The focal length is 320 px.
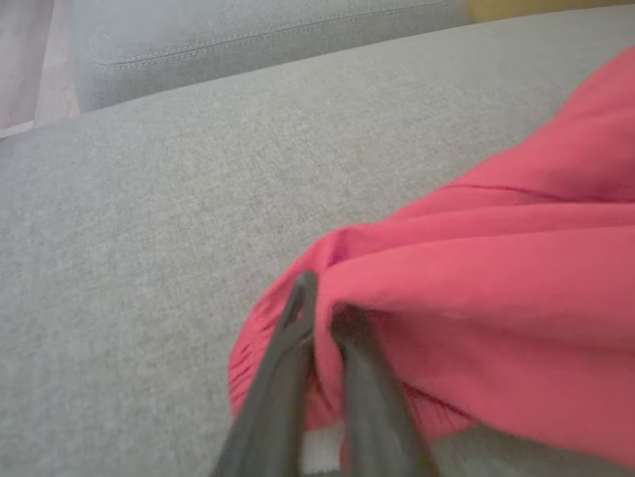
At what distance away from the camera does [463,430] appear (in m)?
0.095

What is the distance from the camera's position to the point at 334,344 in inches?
3.05

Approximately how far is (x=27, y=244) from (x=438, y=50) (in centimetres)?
29.6

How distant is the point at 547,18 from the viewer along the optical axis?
0.305 metres

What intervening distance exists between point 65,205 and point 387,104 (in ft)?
0.612

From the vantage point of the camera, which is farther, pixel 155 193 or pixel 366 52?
pixel 366 52

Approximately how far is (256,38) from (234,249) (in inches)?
13.53

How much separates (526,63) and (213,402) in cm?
29.0

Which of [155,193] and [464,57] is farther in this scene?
[464,57]

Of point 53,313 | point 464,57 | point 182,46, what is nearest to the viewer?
point 53,313

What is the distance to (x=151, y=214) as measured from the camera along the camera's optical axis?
153 millimetres

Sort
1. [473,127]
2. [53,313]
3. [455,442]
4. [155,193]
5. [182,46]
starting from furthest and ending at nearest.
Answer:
[182,46], [473,127], [155,193], [53,313], [455,442]

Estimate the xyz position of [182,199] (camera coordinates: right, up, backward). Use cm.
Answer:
(-6.5, 1.9, -15.7)

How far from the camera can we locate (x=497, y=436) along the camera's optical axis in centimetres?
9.3

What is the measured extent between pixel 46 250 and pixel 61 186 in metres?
0.046

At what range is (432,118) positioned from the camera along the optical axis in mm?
190

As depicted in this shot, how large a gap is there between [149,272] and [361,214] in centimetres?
9.3

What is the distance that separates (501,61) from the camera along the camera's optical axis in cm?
23.5

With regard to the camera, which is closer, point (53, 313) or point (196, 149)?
point (53, 313)

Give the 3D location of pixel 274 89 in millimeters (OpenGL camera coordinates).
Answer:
(-30, 103, -229)

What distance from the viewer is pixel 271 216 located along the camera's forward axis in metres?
0.147

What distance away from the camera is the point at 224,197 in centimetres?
15.6

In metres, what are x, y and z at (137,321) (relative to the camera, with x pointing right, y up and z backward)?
(-0.067, -0.031, -0.119)
